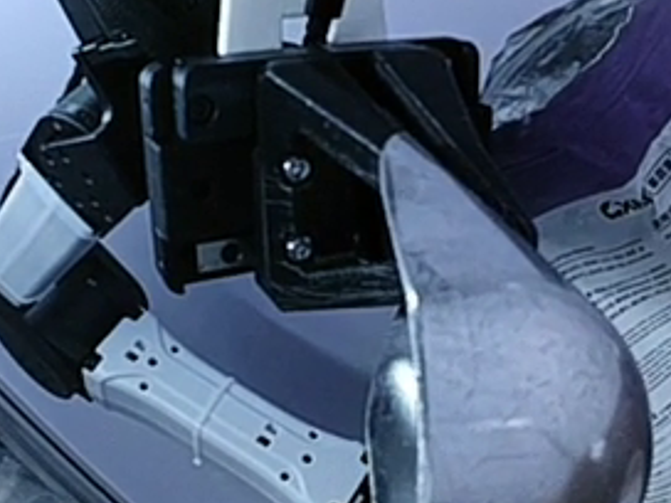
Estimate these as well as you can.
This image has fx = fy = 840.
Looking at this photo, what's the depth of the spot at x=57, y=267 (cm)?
Around 46.2 cm.
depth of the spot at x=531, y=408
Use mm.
The camera is 99 mm from the spot at x=531, y=408.
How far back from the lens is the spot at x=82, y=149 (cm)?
Somewhere near 34.7 cm.
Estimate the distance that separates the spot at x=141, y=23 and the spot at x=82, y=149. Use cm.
The distance is about 8.1 cm.
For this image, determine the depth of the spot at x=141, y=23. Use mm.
Estimated at 287 mm.
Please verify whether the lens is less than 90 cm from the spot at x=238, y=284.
Yes.
